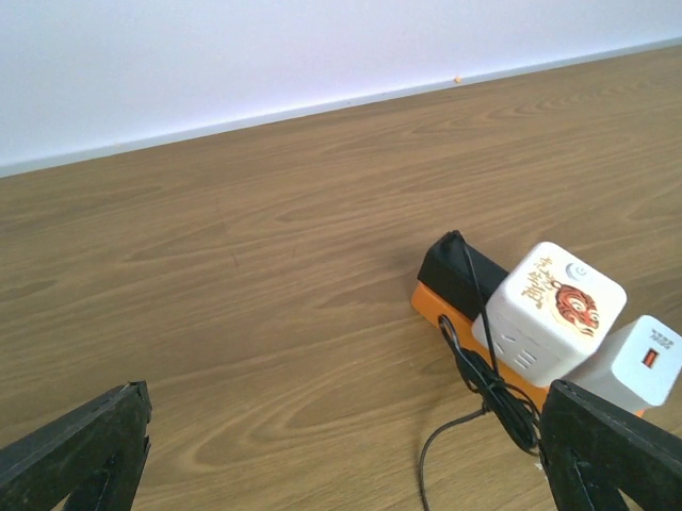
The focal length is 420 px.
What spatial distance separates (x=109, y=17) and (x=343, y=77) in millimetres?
225

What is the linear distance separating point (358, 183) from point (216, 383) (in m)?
0.214

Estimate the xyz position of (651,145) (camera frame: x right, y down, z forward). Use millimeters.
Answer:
(338, -124, 447)

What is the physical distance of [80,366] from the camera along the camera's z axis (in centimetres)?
28.1

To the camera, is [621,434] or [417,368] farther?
[417,368]

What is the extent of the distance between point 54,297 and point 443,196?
331mm

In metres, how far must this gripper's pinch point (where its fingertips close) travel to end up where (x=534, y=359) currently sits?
0.176

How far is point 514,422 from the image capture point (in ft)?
0.743

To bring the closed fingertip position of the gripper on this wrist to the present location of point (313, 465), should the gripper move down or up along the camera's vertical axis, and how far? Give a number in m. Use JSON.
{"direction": "down", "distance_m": 0.093}

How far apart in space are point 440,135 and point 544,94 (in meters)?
0.160

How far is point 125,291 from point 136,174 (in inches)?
4.91

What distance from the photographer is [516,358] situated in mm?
242

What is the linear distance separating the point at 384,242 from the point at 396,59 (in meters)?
0.231

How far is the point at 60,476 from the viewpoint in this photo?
2.61 inches

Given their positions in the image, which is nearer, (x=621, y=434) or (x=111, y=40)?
(x=621, y=434)

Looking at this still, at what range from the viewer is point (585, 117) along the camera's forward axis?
468 millimetres

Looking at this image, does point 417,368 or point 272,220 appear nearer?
point 417,368

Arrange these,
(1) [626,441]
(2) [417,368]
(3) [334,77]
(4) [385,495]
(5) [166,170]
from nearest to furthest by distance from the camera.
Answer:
(1) [626,441], (4) [385,495], (2) [417,368], (5) [166,170], (3) [334,77]

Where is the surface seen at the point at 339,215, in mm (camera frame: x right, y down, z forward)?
(0, -39, 367)

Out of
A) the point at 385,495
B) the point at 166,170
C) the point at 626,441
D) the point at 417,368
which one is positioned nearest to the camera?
the point at 626,441

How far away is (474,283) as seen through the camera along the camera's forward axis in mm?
248

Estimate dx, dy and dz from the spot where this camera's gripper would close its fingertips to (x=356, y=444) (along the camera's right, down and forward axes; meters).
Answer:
(0.010, 0.083, 0.169)

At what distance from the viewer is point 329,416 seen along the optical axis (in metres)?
0.273

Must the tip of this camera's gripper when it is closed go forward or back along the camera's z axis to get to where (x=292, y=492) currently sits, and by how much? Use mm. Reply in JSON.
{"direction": "forward", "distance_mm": 152}

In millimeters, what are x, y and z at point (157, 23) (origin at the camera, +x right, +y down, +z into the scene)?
(-149, -193, 338)

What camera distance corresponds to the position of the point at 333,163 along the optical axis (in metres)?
0.404

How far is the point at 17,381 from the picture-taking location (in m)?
0.273
